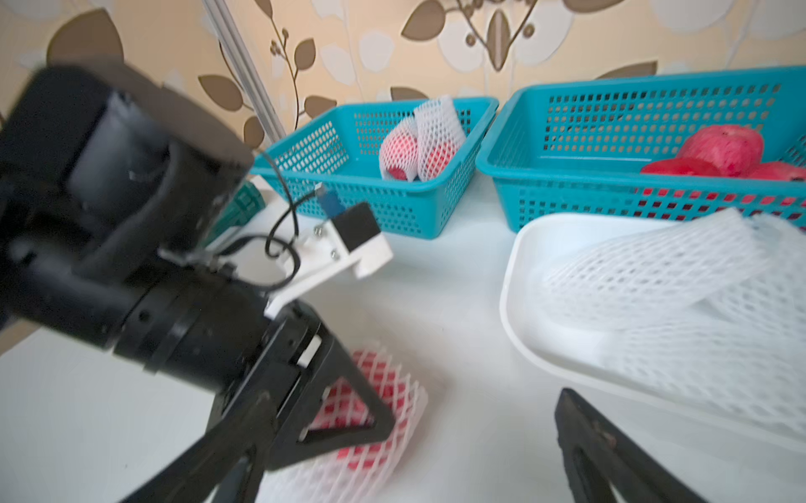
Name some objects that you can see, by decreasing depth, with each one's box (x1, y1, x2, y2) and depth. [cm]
teal plastic basket: [251, 98, 498, 239], 61.0 cm
white foam net: [379, 117, 418, 181], 45.1 cm
teal plastic basket: [477, 67, 806, 231], 45.0 cm
white foam net: [414, 96, 466, 181], 41.5 cm
white plastic tray: [499, 213, 806, 453], 24.2 cm
white foam net: [536, 209, 769, 329], 21.9 cm

